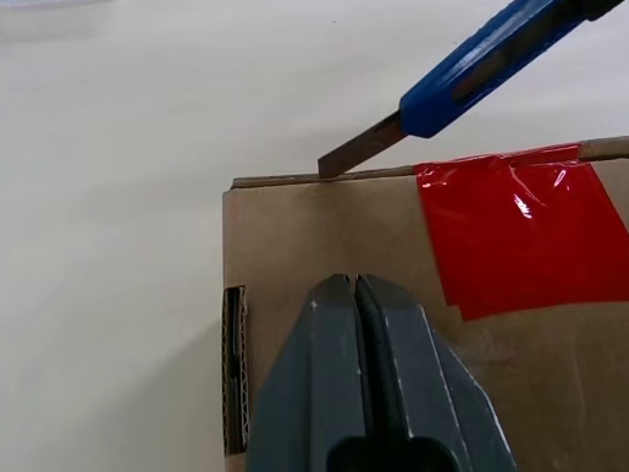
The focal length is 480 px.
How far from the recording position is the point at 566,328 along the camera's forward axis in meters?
0.10

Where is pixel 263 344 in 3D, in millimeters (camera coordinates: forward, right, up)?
(101, -11, -23)

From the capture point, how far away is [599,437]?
0.284 feet

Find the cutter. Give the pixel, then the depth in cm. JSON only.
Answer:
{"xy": [518, 31], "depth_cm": 10.2}

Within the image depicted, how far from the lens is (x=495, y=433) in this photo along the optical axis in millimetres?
59

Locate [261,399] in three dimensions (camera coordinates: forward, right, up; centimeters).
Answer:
(6.3, -0.7, -2.2)

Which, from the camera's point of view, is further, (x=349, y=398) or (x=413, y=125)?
(x=413, y=125)

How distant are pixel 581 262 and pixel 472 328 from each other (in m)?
0.03

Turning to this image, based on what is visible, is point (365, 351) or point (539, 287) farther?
point (539, 287)

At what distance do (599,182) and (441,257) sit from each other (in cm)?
4.7

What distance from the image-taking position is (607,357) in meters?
0.10

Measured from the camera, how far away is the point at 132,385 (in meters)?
0.14

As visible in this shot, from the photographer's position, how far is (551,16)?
0.329 feet

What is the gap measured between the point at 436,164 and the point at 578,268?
4.3 cm

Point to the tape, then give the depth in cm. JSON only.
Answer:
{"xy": [531, 228], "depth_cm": 11.5}

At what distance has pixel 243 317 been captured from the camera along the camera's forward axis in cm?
10.5

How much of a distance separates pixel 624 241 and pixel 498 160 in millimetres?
36

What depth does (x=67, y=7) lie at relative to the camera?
0.834ft
